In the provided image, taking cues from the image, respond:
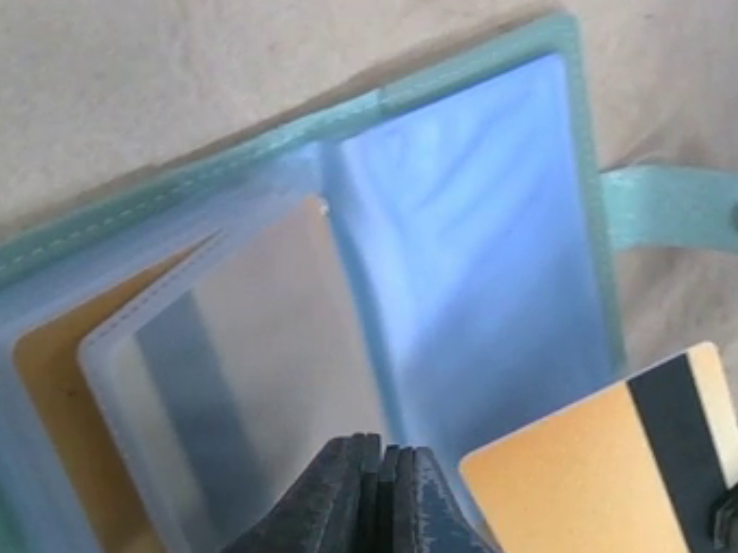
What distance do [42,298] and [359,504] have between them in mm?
58

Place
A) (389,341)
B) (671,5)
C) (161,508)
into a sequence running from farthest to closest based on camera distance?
(671,5) > (389,341) > (161,508)

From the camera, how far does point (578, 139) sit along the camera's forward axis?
8.48 inches

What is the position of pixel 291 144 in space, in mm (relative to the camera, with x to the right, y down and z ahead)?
(-14, -24, 172)

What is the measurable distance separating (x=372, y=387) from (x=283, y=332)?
0.103 feet

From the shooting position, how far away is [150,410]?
13.8 cm

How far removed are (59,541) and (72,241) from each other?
0.154 feet

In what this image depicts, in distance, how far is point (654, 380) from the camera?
0.179 meters

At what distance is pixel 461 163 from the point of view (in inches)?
7.41

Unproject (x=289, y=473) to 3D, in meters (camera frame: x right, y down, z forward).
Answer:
(-0.013, 0.033, 0.159)

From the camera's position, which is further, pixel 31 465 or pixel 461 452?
pixel 461 452

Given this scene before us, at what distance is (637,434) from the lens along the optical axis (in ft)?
0.601

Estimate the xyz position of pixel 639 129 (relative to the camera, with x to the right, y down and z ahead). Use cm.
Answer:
(6.9, -3.8, 23.7)

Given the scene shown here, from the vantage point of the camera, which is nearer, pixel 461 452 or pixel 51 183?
pixel 51 183

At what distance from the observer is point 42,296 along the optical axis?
14.3cm

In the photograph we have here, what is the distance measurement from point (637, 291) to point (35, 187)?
0.161 meters

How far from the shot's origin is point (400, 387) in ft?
0.619

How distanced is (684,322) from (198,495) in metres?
0.171

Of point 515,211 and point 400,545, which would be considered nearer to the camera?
point 400,545

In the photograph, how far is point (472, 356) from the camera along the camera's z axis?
200mm

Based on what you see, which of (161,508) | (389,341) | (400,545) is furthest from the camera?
(389,341)

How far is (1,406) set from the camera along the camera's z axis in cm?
14.1
